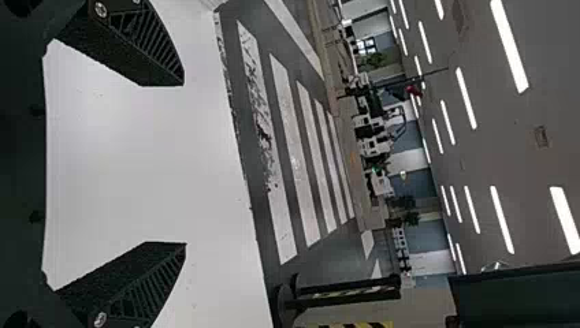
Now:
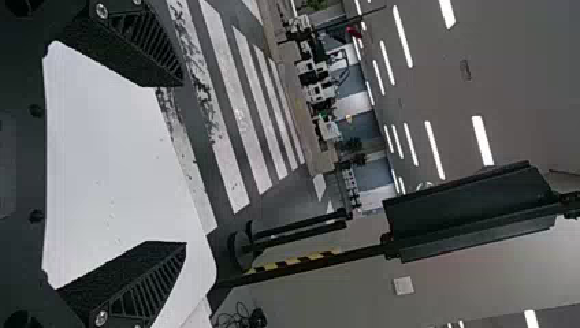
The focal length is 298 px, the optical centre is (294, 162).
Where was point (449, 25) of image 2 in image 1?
[521, 90]
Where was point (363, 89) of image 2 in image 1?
[419, 146]
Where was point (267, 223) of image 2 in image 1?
[311, 279]
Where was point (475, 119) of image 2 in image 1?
[554, 190]
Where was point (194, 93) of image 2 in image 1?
[258, 142]
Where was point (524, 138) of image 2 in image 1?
out of view
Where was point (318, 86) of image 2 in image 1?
[373, 140]
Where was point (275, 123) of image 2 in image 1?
[328, 175]
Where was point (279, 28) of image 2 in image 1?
[339, 83]
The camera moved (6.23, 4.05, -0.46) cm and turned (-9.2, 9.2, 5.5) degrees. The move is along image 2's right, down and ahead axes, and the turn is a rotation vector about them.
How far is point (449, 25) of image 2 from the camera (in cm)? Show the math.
In image 1: (521, 90)
Lens distortion: small
Without the rotation = (521, 90) rotated by (9.2, -9.2, -5.5) degrees = (454, 28)
Shift in x = 454 - 449 = 5 px, too small to triangulate
Estimated depth ≈ 370.2 cm
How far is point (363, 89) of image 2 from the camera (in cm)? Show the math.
In image 1: (419, 146)
Lens distortion: small
Without the rotation = (419, 146) rotated by (9.2, -9.2, -5.5) degrees = (364, 90)
Shift in x = 364 - 363 = 1 px, too small to triangulate
Estimated depth ≈ 1402.7 cm
